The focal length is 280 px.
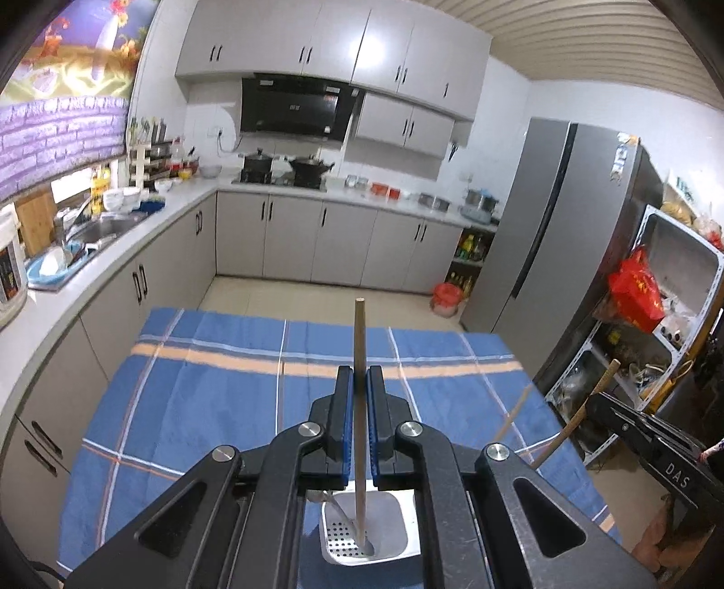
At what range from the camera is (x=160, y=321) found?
0.445m

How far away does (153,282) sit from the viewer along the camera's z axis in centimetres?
94.5

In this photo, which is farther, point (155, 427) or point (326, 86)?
point (326, 86)

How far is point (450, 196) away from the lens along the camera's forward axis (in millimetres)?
2576

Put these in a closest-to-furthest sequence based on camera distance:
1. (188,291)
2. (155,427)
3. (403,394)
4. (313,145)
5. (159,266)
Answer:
(155,427), (403,394), (159,266), (188,291), (313,145)

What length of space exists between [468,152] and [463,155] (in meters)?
0.069

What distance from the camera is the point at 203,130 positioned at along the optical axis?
1804mm

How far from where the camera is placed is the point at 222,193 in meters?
1.689

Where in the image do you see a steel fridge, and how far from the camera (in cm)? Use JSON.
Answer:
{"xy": [543, 227], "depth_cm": 138.5}

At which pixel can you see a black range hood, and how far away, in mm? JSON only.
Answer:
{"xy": [294, 107], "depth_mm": 1730}

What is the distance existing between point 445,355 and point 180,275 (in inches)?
53.53

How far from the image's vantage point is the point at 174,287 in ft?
3.921

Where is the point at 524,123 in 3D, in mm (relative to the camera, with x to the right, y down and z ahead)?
(1808, -1973, 2201)

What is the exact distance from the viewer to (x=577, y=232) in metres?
1.136

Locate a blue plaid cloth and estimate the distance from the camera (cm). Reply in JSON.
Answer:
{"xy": [226, 372], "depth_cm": 39.9}

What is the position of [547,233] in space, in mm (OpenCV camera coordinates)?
(1117, -411, 1355)

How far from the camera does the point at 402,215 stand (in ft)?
6.745

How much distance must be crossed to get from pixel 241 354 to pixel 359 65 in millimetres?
2101

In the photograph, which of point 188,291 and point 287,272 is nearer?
point 188,291

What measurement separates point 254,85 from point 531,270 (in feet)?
7.718
